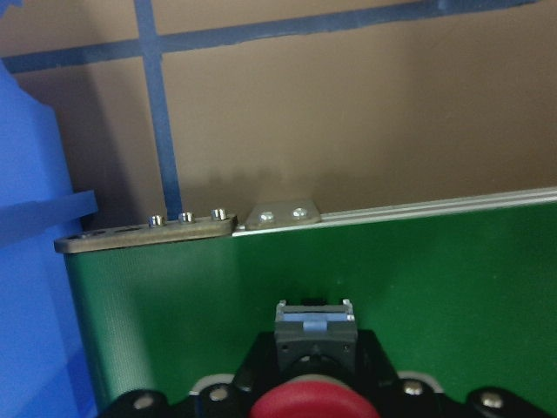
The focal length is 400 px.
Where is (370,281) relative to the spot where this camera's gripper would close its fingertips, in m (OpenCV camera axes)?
(0.027, -0.026, 0.017)

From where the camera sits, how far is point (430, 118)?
0.234 m

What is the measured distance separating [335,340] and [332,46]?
0.537 ft

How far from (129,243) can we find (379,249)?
10.9 centimetres

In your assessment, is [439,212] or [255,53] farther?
[255,53]

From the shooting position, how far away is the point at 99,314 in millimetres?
183

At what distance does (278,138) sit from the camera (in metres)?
0.238

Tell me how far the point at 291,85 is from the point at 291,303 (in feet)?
0.411

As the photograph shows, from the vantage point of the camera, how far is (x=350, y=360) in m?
0.141

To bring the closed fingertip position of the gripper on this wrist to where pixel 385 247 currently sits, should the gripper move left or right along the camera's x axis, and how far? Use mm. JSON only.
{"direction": "right", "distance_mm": 32}

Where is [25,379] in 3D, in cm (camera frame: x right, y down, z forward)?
(-10.9, 7.2, 17.1)

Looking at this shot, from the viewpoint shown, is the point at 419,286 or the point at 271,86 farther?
the point at 271,86

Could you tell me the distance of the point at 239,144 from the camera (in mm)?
239

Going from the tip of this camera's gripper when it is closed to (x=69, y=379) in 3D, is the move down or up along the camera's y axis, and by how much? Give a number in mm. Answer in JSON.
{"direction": "down", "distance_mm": 25}

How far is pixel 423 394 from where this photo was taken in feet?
0.356

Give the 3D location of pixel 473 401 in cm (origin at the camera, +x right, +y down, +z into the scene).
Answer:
(5.1, 5.0, 10.7)

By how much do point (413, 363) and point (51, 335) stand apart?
0.169 meters

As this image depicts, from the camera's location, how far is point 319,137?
237mm

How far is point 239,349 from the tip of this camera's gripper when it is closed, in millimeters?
39

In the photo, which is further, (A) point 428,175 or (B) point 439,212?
(A) point 428,175

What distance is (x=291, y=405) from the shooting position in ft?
0.351

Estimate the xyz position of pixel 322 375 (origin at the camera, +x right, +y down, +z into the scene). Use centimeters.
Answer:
(1.3, 5.3, 13.0)

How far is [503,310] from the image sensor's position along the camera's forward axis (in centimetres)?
17.8

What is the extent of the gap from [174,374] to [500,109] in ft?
0.739

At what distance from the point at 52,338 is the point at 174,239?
0.263ft
